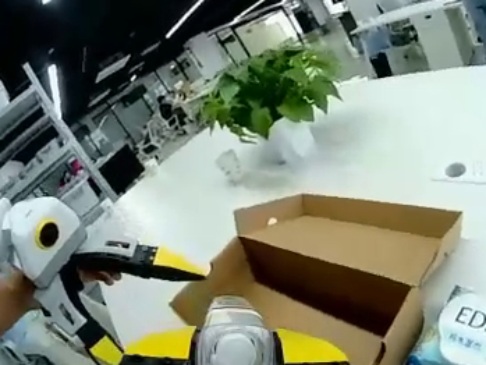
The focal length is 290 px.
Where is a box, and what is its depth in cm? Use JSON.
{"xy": [332, 268], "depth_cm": 30.8}
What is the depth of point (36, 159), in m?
2.923
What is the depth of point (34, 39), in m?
2.557
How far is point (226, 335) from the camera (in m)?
0.100
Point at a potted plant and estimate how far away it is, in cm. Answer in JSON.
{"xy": [265, 99], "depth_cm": 67.7}
